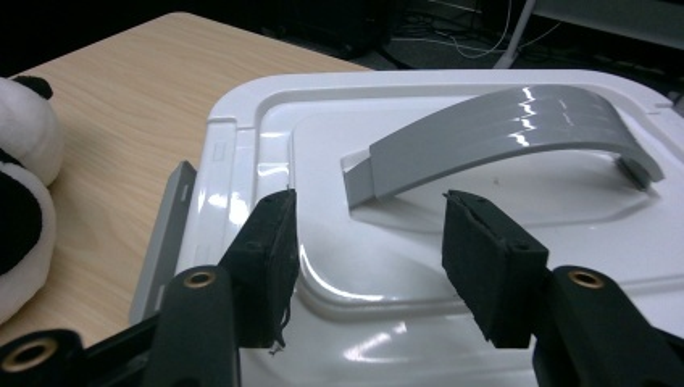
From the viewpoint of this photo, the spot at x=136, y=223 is 28.1 cm away.
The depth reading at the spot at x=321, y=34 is 174.7 cm.
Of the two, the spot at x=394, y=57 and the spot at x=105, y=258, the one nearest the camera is the spot at x=105, y=258.
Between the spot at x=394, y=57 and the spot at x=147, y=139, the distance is 164.9 cm.
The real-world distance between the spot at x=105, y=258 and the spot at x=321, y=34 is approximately 171.2 cm.
